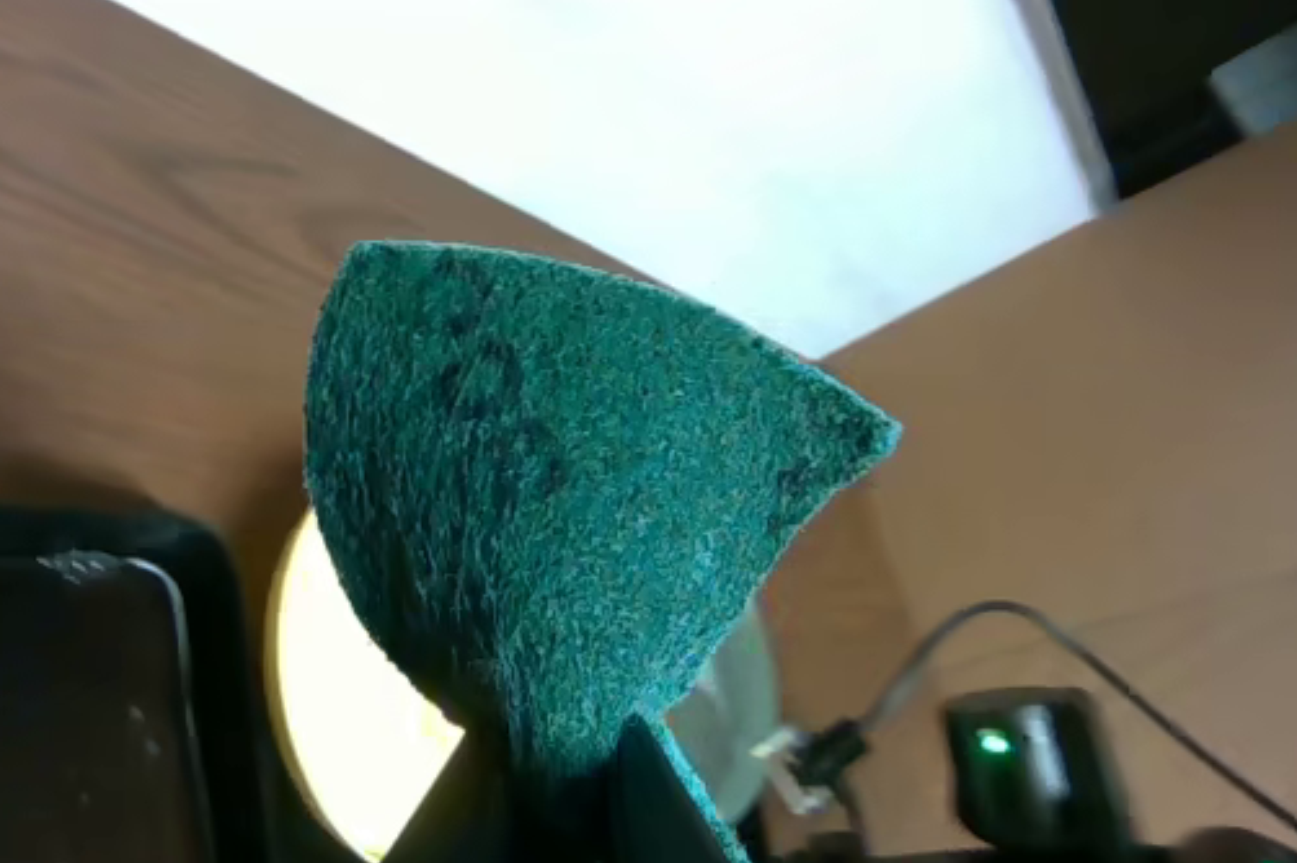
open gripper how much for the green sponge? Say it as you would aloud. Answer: Six centimetres
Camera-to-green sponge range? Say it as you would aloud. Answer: Nine centimetres
